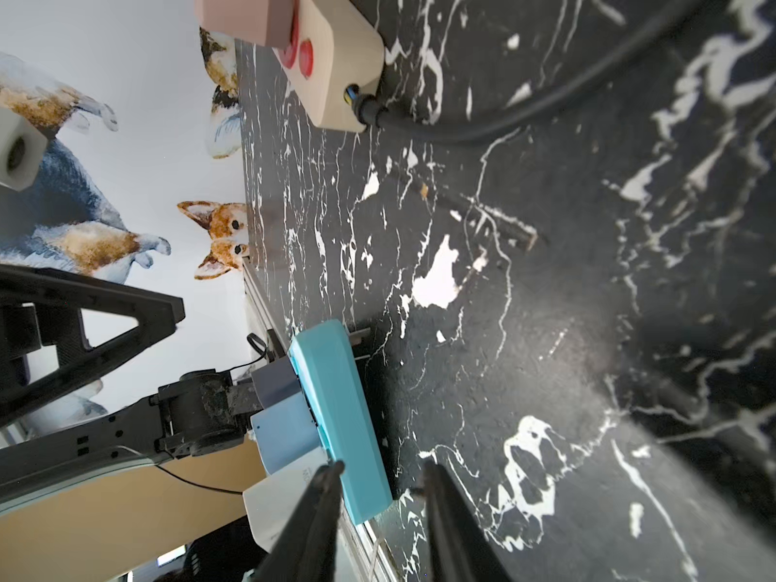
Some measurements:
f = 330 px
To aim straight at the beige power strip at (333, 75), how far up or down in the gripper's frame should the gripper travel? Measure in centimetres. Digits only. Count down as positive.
-10.6

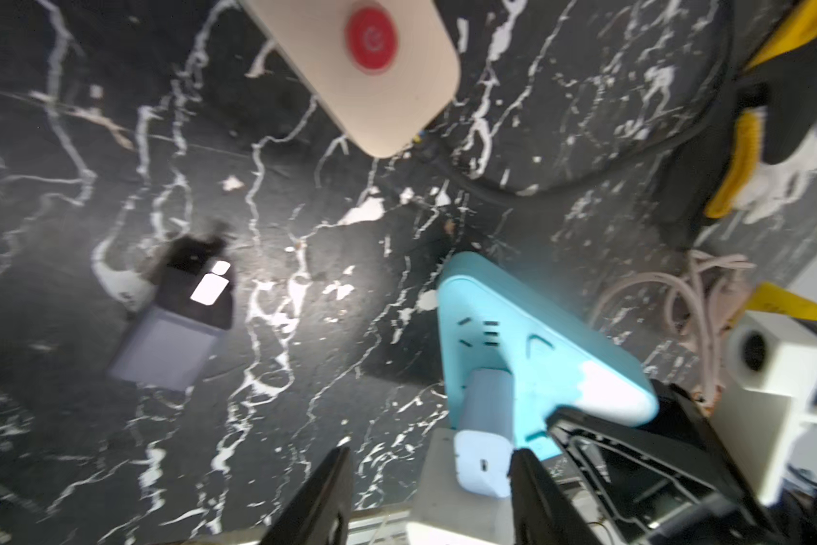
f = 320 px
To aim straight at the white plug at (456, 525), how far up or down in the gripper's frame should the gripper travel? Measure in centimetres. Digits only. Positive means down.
8.0

